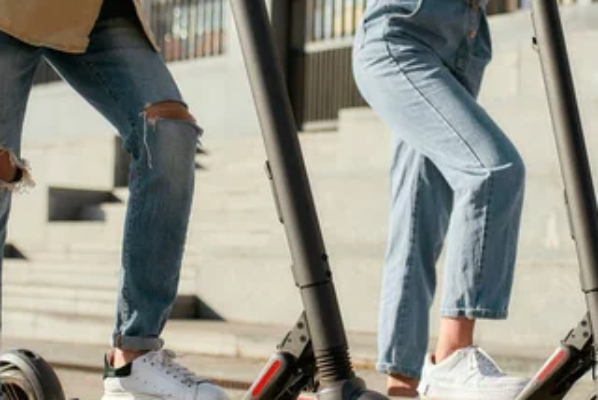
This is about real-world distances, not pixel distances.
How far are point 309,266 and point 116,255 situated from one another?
718 cm

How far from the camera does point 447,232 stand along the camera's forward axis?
3607 millimetres

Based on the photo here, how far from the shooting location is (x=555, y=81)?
9.70 ft

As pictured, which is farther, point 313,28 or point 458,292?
point 313,28

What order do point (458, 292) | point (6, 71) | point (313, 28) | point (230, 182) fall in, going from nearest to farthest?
point (6, 71), point (458, 292), point (230, 182), point (313, 28)

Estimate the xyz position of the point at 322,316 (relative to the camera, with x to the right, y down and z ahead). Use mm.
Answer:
(52, 259, 2394)

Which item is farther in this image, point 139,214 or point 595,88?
point 595,88

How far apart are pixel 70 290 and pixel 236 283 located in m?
1.62

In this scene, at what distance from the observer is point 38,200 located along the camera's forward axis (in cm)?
1067

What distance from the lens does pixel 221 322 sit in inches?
300

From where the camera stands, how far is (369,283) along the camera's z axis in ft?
22.7

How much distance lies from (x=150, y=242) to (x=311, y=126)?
899 cm

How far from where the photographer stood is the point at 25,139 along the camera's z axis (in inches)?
550

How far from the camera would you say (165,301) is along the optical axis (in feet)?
9.61

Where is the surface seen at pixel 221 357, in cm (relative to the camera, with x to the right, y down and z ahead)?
(-48, 97, 664)

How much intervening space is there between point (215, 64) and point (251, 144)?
2.20 m

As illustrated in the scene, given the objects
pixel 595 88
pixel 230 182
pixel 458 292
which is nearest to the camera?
pixel 458 292

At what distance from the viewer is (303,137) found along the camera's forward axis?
10283 mm

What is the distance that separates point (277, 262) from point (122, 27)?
184 inches

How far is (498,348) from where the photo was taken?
6000 mm

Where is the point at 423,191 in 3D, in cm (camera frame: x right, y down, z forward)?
(41, -3, 354)

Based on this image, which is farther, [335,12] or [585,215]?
[335,12]

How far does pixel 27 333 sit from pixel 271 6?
18.3 ft
